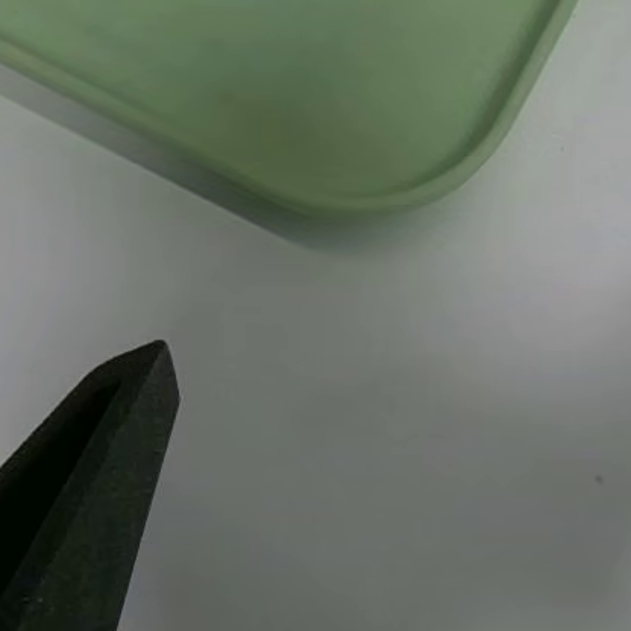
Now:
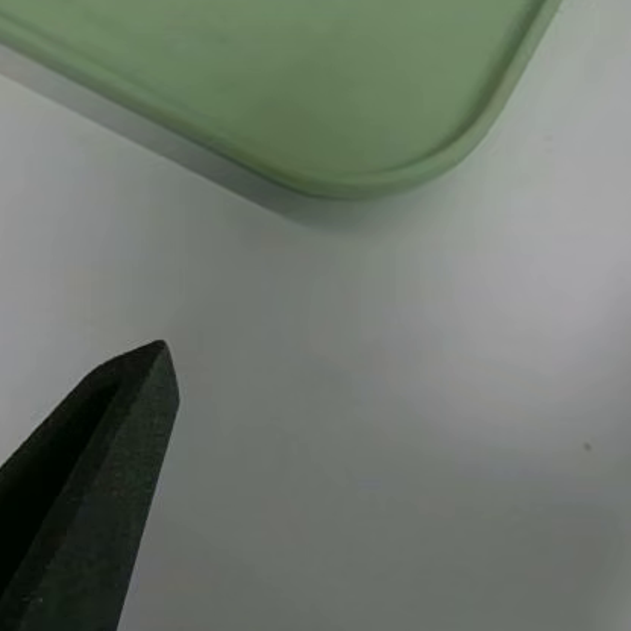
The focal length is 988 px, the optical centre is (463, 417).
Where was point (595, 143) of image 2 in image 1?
[610, 155]
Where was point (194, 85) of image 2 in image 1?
[188, 98]
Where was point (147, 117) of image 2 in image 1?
[139, 132]
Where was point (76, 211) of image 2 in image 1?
[66, 234]
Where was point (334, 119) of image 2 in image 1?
[335, 132]
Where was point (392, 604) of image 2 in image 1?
out of view
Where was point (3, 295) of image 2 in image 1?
out of view
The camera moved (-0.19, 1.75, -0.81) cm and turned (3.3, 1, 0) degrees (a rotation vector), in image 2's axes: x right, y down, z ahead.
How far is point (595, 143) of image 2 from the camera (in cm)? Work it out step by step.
Match in image 1: (610, 155)
Lens distortion: small
Corrected for the turn = (610, 155) rotated by (-3.3, -1, 0) degrees = (591, 216)
Disparity in y = 216 − 143 = 73 px
Pixels from centre = 216 − 417 = -201 px
Depth = (focal length × move down − pixels from centre × move ahead) / disparity = (988 × 1.75 − (-201) × (-0.81)) / 73 = (1729 − 162.81) / 73 = 1566.19 / 73 = 21.5 cm
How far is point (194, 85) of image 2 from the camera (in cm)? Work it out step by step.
Match in image 1: (188, 98)
Lens distortion: small
Corrected for the turn = (188, 98) rotated by (-3.3, -1, 0) degrees = (174, 158)
Disparity in y = 158 − 85 = 73 px
Pixels from centre = 158 − 417 = -259 px
Depth = (focal length × move down − pixels from centre × move ahead) / disparity = (988 × 1.75 − (-259) × (-0.81)) / 73 = (1729 − 209.79) / 73 = 1519.21 / 73 = 20.8 cm
